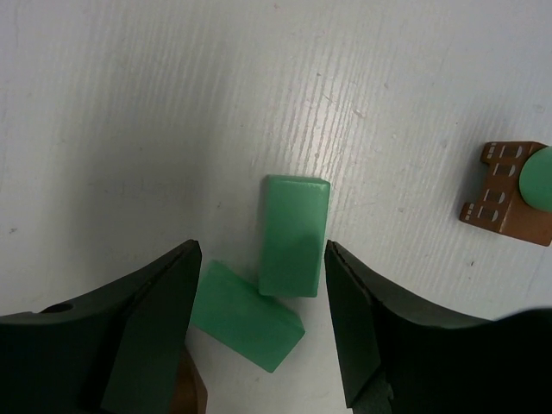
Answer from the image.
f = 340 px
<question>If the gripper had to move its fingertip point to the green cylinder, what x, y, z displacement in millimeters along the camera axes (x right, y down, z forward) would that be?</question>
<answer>(117, -31, -7)</answer>
